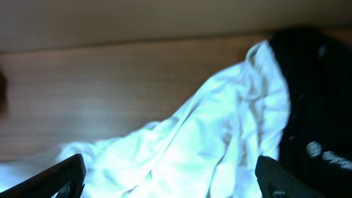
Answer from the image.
What is the depth gap between the gripper fingertips and the white logo at x=313, y=149, along the approach direction only?
Answer: 5.9 inches.
Is the gripper currently to the right of the white logo at x=313, y=149, so that it must move left?
Answer: No.
